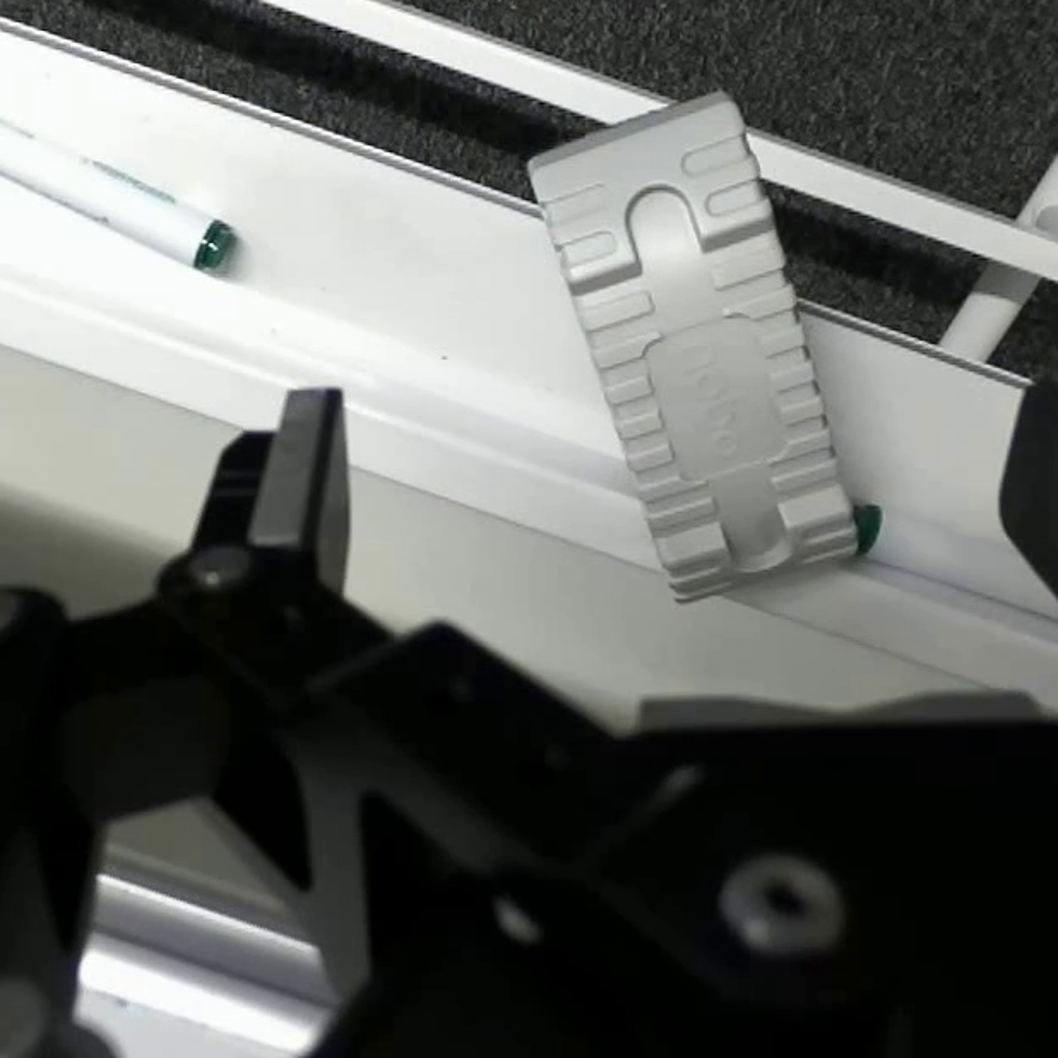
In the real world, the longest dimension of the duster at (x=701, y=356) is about twelve centimetres.
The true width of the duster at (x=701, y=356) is five centimetres.
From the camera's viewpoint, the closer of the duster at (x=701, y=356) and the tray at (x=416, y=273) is the duster.
